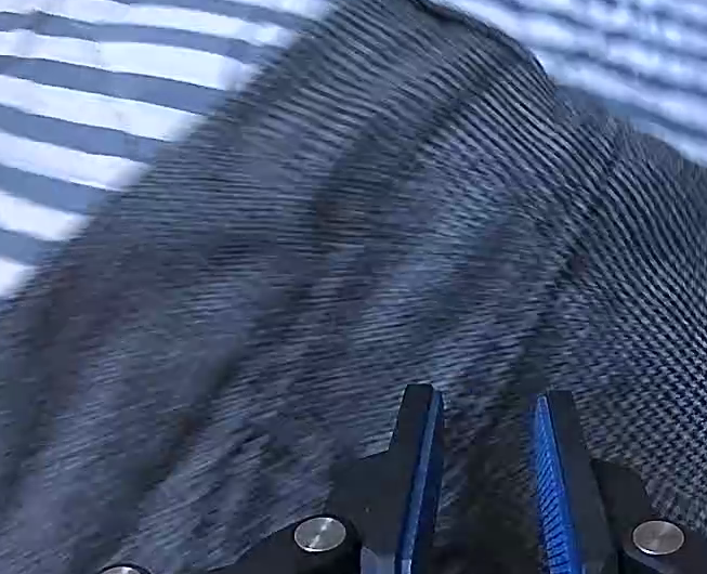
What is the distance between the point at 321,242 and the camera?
0.500 ft

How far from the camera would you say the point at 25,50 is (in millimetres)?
217

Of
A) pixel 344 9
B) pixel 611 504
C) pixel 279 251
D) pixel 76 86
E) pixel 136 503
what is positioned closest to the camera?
pixel 611 504

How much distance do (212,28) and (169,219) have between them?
0.348ft

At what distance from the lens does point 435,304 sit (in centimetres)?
14.9

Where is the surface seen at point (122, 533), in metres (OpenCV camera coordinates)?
(-0.050, 0.051, 0.128)

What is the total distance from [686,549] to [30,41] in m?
0.252

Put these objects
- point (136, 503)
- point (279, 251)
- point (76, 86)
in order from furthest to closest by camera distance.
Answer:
point (76, 86) > point (279, 251) > point (136, 503)

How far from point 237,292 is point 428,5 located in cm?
9.7

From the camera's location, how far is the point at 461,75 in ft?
0.538

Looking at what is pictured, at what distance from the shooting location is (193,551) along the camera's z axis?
12.7 cm

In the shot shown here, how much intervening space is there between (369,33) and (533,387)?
3.95 inches

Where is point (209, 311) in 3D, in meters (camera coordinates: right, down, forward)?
(-0.032, 0.006, 0.146)

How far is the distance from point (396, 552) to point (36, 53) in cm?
21.9

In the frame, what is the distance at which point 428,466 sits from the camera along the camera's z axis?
0.310ft

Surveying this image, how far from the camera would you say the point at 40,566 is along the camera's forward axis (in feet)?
0.407

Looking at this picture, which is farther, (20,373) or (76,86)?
(76,86)

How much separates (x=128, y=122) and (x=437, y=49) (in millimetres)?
105

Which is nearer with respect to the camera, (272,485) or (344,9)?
(272,485)

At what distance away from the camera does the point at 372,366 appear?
14.4 centimetres

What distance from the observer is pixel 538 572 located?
12.8cm

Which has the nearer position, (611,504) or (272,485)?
(611,504)

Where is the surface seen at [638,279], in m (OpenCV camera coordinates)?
(0.071, -0.001, 0.157)
